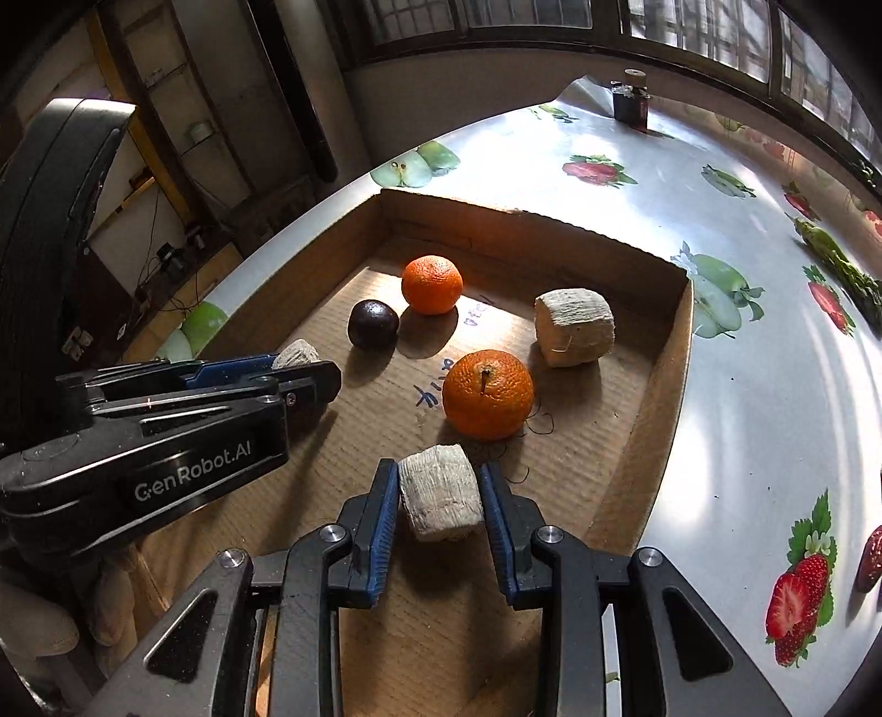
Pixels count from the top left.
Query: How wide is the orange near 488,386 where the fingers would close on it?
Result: Best guess: 0.034 meters.
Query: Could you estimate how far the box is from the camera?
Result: Estimated at 0.096 meters.
